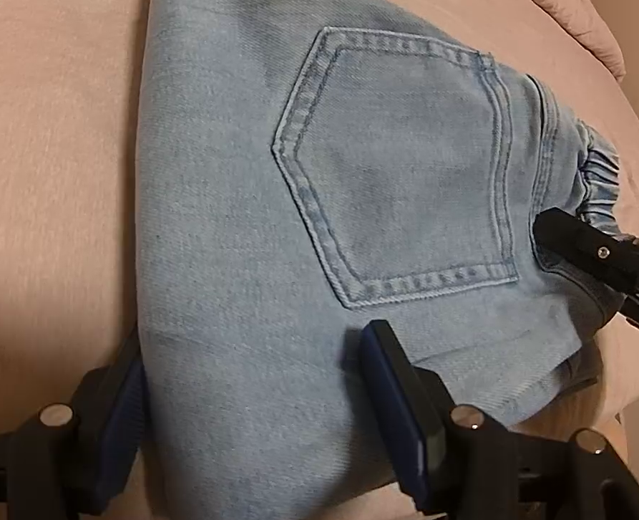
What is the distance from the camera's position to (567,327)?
16.7cm

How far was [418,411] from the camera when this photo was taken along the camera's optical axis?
0.084m

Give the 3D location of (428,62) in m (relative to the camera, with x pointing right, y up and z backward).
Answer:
(0.044, 0.075, -0.155)

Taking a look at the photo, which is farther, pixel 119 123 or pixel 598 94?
pixel 598 94

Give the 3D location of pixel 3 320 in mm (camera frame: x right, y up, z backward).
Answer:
(-79, -17, -89)

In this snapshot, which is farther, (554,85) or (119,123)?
(554,85)

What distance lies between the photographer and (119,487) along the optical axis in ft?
0.231

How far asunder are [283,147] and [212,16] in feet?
0.168

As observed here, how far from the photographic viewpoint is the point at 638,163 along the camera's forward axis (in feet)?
1.842

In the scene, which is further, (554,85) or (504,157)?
(554,85)

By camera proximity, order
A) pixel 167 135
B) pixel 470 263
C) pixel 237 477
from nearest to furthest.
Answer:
1. pixel 237 477
2. pixel 167 135
3. pixel 470 263

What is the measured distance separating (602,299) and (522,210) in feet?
0.192

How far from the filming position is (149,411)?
9.7cm

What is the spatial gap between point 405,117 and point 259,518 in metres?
0.135

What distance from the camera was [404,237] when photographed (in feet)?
0.487

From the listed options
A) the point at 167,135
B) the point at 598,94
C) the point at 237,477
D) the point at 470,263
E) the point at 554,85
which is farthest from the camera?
the point at 598,94

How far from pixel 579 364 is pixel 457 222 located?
9.8 centimetres

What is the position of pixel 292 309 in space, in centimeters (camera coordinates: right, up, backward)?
(-0.7, -1.3, -11.7)

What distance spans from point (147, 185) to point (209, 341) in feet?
0.147

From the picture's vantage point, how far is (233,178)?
4.64 inches

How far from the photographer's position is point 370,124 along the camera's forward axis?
0.479 ft

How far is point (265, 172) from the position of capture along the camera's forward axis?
126 millimetres

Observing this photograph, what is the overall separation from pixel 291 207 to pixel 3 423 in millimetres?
100
